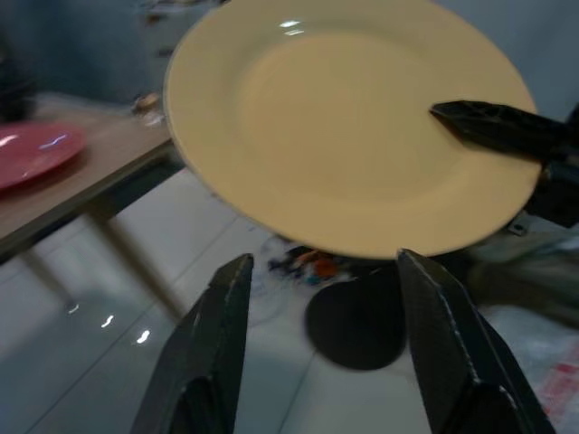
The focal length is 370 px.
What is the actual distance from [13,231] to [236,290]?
0.347m

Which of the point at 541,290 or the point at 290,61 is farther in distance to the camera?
the point at 541,290

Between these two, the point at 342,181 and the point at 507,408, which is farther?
the point at 342,181

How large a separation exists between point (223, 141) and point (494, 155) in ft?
0.542

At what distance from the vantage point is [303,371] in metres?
0.892

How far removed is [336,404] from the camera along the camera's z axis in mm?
849

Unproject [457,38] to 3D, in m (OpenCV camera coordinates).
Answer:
(0.117, -0.127, 0.264)

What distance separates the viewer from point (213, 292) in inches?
3.36

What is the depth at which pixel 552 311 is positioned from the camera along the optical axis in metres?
0.852

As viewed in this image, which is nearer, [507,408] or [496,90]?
[507,408]

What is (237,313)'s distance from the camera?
0.284 feet

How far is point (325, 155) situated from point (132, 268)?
0.639 m

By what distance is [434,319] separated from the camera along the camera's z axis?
0.267 ft

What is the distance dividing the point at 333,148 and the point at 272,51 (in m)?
0.085

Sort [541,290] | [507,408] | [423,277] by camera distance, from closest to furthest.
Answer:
[507,408]
[423,277]
[541,290]

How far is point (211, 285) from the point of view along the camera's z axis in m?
0.089

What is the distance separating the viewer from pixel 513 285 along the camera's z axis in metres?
0.902

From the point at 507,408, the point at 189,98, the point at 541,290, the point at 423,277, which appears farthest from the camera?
the point at 541,290

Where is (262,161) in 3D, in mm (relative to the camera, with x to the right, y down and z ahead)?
(-16, -29, 195)

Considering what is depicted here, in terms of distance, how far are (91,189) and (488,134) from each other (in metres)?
0.386

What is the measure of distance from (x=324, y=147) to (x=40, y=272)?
1027 millimetres

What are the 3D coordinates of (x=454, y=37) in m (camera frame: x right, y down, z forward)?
(0.115, -0.128, 0.264)

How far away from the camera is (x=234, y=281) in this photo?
0.294 feet
